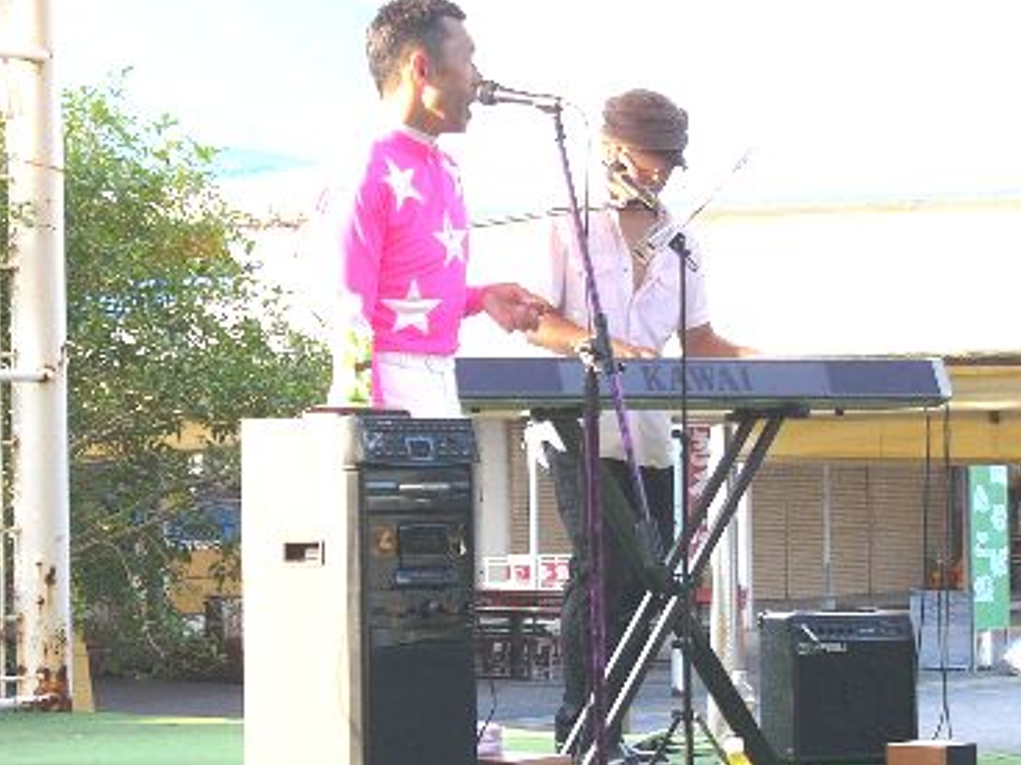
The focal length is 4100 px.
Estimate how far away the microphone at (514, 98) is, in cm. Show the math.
Edges: (476, 92), (564, 101)
Physical span parallel to the image plane: about 16.1 cm
Span in pixels = sqrt((564 - 476)^2 + (101 - 92)^2) = 88 px
Depth = focal length * physical span / span in pixels = 4100 * 16.1 / 88 = 750.1 cm
